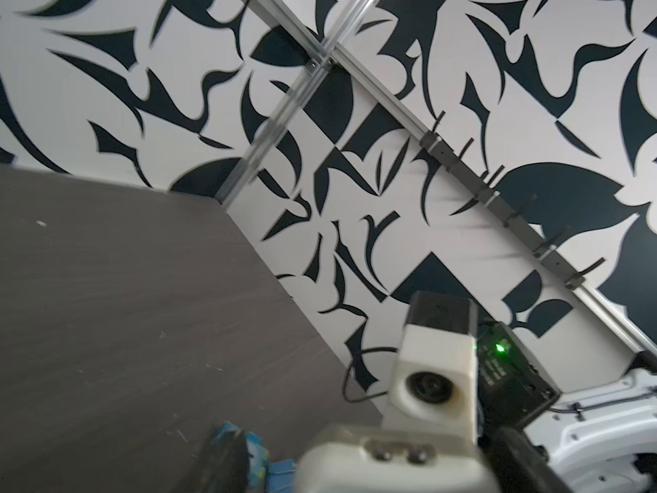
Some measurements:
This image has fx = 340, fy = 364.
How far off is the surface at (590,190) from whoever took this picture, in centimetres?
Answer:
Around 58.0 cm
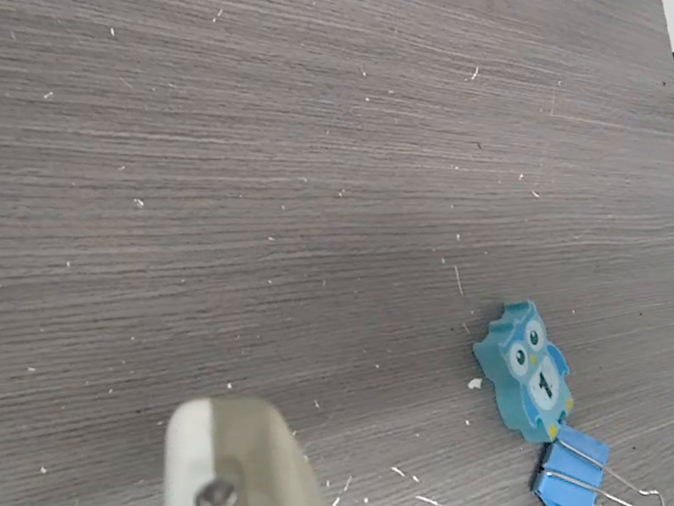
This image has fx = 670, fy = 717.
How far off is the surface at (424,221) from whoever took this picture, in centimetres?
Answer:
Around 39.9 cm
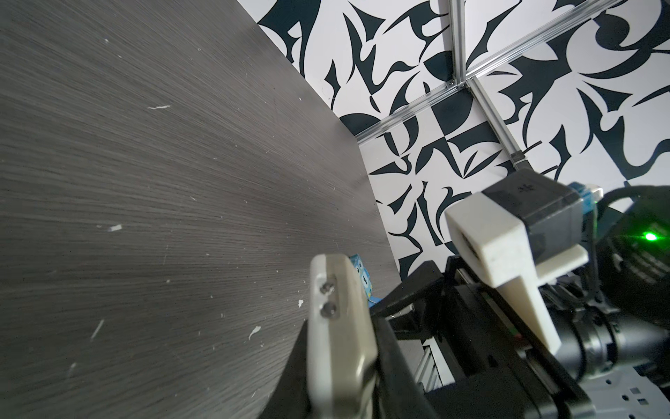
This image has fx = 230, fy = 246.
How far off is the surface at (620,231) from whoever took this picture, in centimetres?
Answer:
Around 13.4 cm
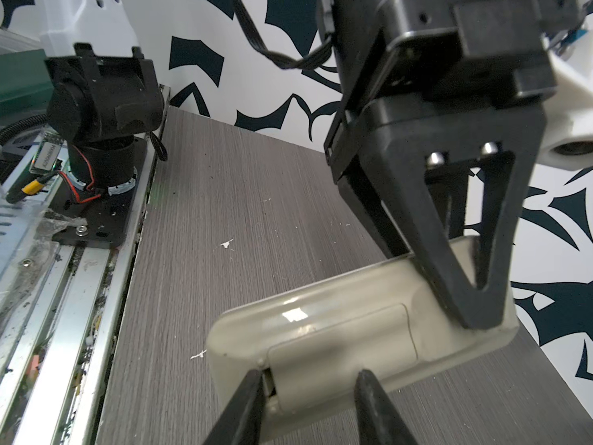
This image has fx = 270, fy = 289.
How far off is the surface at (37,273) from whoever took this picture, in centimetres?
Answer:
Around 26.0 cm
